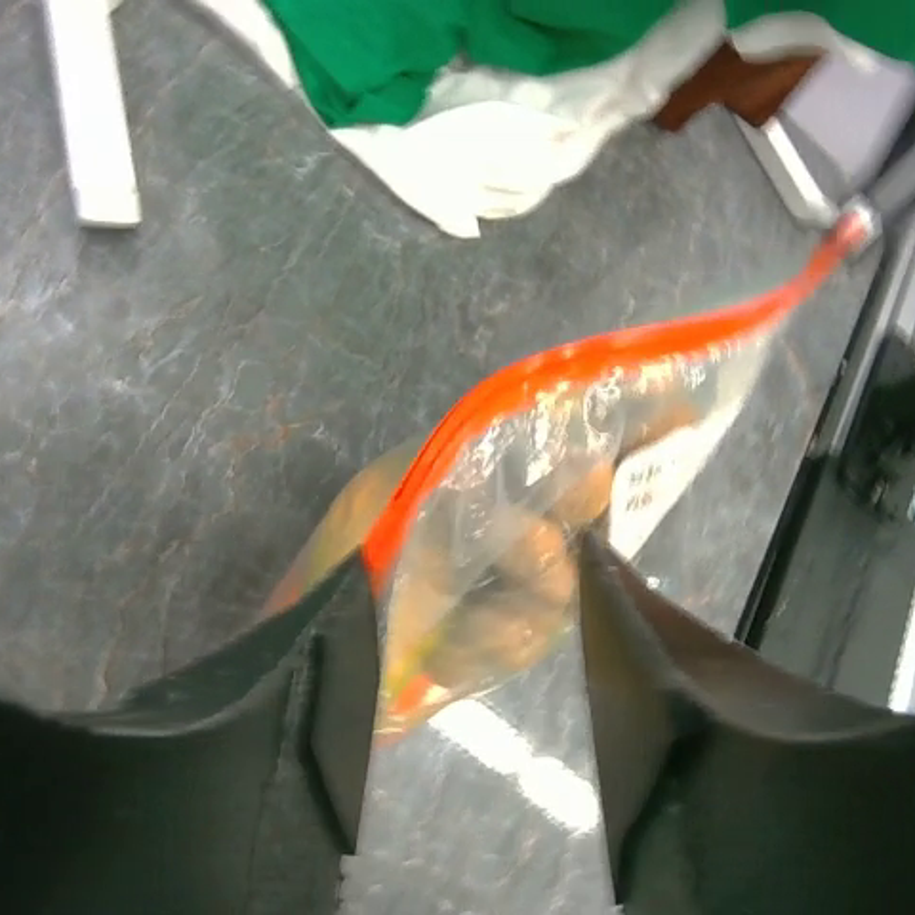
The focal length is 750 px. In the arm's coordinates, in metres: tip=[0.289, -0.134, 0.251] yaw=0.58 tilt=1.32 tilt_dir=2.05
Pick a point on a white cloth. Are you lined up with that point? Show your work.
White cloth: pixel (498, 138)
Where the gripper would land if it went straight down: (291, 693)
Error right in the image: about 0.097 m
Error up in the image: about 0.371 m
Image right, in the arm's axes = (cos(yaw), sin(yaw)) = (cos(0.58), sin(0.58)) = (0.836, 0.548)
Image up, in the arm's axes = (-sin(yaw), cos(yaw)) = (-0.548, 0.836)
Move = error right * image right + error up * image up = 0.097 * (0.836, 0.548) + 0.371 * (-0.548, 0.836) = (-0.122, 0.363) m
New position = tip + move = (0.289, -0.134) + (-0.122, 0.363) = (0.167, 0.229) m
Distance to move = sqrt((-0.122)^2 + 0.363^2) = 0.383 m
Lined up (within 0.02 m)? 0.383 >= 0.02, so no
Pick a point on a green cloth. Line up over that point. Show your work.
Green cloth: pixel (366, 56)
Where the gripper would land if it went straight down: (291, 693)
Error right in the image: about -0.002 m
Error up in the image: about 0.382 m
Image right, in the arm's axes = (cos(yaw), sin(yaw)) = (cos(0.58), sin(0.58)) = (0.836, 0.548)
Image up, in the arm's axes = (-sin(yaw), cos(yaw)) = (-0.548, 0.836)
Move = error right * image right + error up * image up = -0.002 * (0.836, 0.548) + 0.382 * (-0.548, 0.836) = (-0.211, 0.318) m
New position = tip + move = (0.289, -0.134) + (-0.211, 0.318) = (0.078, 0.184) m
Distance to move = sqrt((-0.211)^2 + 0.318^2) = 0.382 m
Lined up before the move (within 0.02 m)? 0.382 >= 0.02, so no
